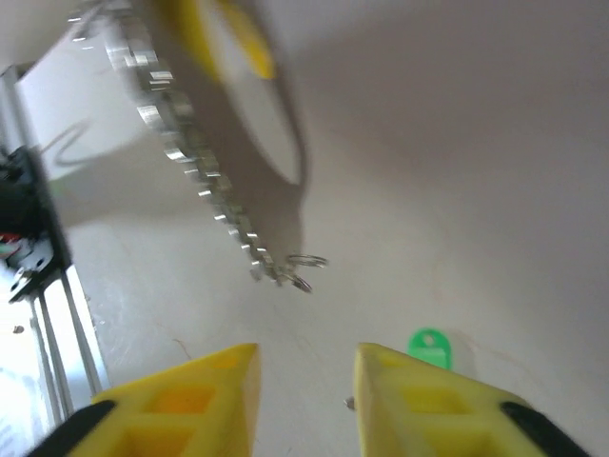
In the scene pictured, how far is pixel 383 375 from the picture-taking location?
73mm

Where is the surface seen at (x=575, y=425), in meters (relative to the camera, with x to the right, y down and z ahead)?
(0.123, 0.089, 0.168)

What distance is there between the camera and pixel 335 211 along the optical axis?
0.256 meters

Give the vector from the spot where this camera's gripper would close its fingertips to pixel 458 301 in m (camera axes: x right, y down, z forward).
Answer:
(0.084, 0.007, 0.111)

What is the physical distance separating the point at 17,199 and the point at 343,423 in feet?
1.260

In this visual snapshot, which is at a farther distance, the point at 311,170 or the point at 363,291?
the point at 311,170

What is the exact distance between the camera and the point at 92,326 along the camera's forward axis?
30.9 cm

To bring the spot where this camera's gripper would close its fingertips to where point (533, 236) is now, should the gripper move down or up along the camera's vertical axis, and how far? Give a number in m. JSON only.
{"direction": "up", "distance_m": 0.029}

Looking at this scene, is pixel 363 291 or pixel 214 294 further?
pixel 214 294

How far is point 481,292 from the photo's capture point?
0.663 feet

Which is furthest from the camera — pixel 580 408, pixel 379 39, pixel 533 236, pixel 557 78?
pixel 379 39

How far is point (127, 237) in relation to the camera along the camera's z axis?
329 mm

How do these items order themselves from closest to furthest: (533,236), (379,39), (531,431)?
(531,431)
(533,236)
(379,39)

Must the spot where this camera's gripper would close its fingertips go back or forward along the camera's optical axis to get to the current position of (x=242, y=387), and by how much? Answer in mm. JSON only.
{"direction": "back", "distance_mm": 23}

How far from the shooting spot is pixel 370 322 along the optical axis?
22.0cm

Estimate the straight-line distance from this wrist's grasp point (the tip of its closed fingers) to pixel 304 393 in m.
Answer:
0.142

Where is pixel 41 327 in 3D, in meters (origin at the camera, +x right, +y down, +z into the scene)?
(-0.236, 0.089, 0.334)

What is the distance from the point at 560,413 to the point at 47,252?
0.413 meters

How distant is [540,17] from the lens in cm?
24.7

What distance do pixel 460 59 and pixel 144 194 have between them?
0.282m

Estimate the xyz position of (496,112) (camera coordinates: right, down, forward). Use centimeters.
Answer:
(12.3, -7.3, 23.6)

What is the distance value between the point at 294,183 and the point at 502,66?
0.161m

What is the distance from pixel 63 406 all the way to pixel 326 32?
0.374 m

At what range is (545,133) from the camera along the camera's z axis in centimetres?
21.9

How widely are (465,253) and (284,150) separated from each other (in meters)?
0.154

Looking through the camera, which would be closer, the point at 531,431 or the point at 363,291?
the point at 531,431

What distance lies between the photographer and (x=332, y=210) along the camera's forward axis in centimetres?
25.7
